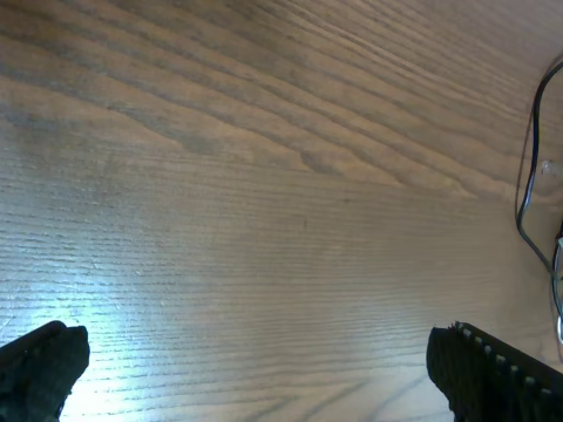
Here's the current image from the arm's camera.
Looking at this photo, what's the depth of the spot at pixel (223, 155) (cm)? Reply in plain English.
That's 22.5 centimetres.
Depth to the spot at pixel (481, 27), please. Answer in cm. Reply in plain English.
Roughly 31.6 centimetres.
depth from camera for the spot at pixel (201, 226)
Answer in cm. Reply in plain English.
It's 22.8 centimetres away.
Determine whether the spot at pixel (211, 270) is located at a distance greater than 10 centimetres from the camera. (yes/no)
yes
